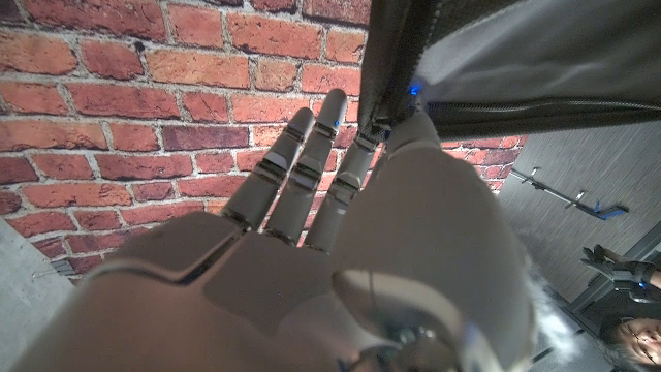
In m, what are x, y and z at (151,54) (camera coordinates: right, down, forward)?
(-0.356, -0.252, 0.445)

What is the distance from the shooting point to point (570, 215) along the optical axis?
147.1 cm

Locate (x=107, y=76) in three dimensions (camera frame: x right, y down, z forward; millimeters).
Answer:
(-442, -212, 447)

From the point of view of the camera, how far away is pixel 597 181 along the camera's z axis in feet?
4.44

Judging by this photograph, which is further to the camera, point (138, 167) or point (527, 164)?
point (527, 164)

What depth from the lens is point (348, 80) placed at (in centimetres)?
57.1

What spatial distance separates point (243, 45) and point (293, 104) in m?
0.15

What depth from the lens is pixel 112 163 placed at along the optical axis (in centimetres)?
52.4

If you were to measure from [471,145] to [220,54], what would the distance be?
82.3 centimetres

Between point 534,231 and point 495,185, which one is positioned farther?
point 534,231

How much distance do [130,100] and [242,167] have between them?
25.1 centimetres

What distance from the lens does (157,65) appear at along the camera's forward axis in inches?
17.97

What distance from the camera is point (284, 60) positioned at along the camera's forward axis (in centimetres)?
51.1

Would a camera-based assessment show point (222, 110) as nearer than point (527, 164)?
Yes

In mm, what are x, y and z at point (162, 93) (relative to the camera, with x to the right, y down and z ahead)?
(-360, -196, 481)

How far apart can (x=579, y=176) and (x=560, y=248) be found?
1.480 ft

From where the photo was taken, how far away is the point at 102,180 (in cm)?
53.8

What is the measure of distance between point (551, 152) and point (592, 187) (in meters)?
0.29

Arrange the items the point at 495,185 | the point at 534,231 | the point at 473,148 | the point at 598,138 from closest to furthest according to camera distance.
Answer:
the point at 473,148 → the point at 495,185 → the point at 598,138 → the point at 534,231

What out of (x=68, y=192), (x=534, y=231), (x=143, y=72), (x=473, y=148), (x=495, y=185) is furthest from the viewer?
(x=534, y=231)

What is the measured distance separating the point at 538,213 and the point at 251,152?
1962 mm

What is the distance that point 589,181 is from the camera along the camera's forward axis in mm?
1385

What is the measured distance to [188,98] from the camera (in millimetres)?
498
